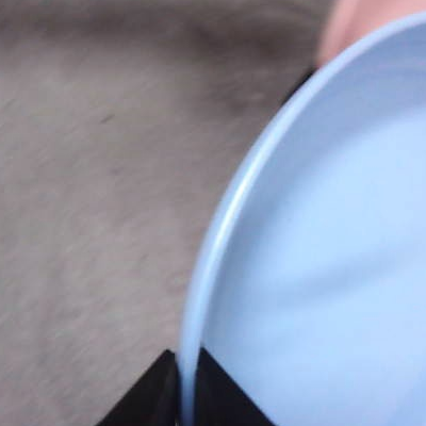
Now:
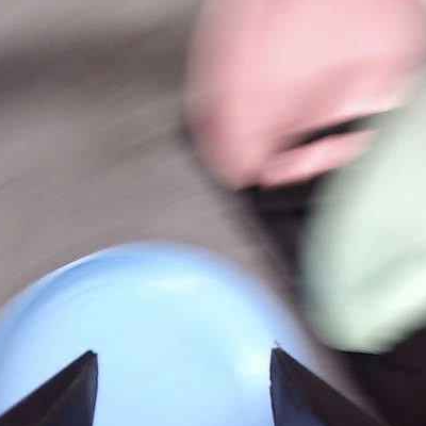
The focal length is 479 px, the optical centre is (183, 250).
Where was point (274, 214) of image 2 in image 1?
hidden
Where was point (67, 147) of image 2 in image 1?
[172, 98]
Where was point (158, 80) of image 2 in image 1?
[263, 54]
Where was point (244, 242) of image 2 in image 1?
hidden
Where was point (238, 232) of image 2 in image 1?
hidden
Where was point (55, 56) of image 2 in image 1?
[176, 14]
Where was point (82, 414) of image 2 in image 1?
on the gripper
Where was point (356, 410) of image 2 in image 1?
on the gripper
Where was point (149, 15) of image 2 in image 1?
out of view
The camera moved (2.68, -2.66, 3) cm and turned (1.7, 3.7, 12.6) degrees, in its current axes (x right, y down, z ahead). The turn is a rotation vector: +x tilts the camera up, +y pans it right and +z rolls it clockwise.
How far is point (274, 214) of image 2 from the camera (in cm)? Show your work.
Match in image 1: hidden, so can't triangulate
Estimated depth ≈ 36.5 cm
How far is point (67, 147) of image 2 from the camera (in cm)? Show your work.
Match in image 1: (172, 98)
Lens distortion: small
With the camera's turn undone = (172, 98) rotated by (-1.7, -3.7, -12.6) degrees = (110, 122)
Shift in x = 110 - 67 = 43 px
Pixels from centre = 110 - 183 = -73 px
Depth = (focal length · move right - pixels from centre · move ahead) / shift = (479 · 2.68 - (-73) · 3) / 43 = (1283.72 - (-219)) / 43 = 1502.72 / 43 = 34.9 cm
